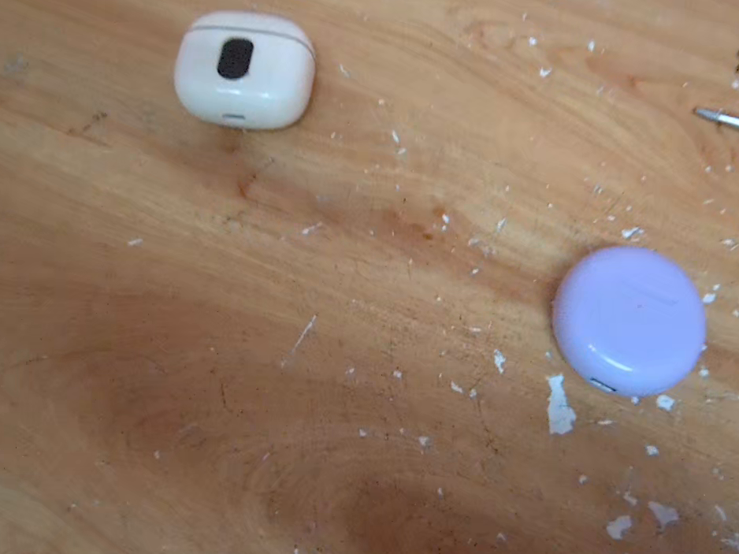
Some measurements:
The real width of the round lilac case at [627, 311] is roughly 4.9cm.
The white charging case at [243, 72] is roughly 5.3cm across.
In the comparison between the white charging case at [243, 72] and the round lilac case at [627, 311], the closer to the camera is the round lilac case.
